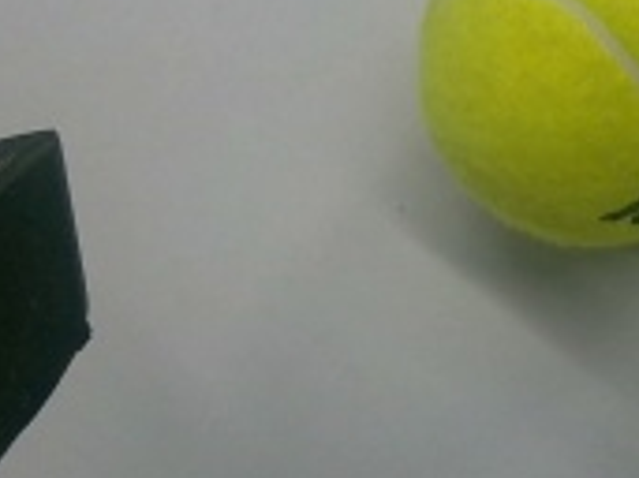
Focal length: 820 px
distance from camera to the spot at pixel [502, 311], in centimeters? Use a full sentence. The distance from the camera to the spot at pixel [502, 311] is 16.7cm.
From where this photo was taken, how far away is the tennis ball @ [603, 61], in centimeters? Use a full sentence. Measured from the camera, the tennis ball @ [603, 61] is 11.5cm away.
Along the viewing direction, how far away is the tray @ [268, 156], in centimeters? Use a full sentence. I can't see the tray here.
